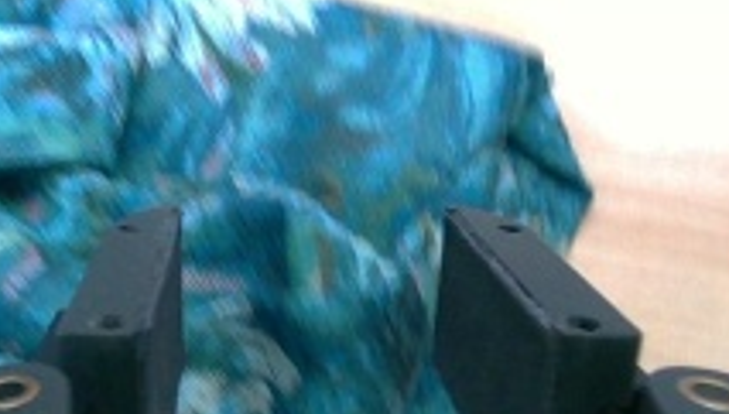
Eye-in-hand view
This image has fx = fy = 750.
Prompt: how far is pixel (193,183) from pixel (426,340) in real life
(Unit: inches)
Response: I'd say 2.6 inches.

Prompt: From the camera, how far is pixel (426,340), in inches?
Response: Looks like 5.6 inches.

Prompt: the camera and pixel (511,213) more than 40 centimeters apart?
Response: no

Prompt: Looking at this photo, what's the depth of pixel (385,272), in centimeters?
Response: Maybe 14.9 centimeters.

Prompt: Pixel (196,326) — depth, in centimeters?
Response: Close to 14.2 centimeters.

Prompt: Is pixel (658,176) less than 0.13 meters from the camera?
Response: no

